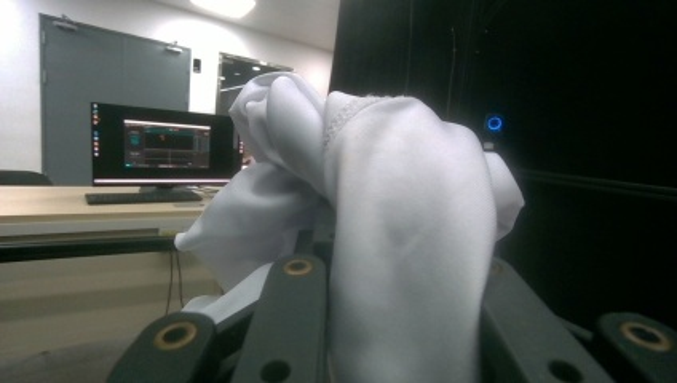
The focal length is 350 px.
The estimated distance from the cloth seen at x=399, y=224 to the monitor seen at x=163, y=144 is 172.1 centimetres.
The monitor seen at x=163, y=144 has a depth from the camera of 157.2 centimetres.
The spot at x=481, y=235 appears at a camera distance of 7.0 centimetres.
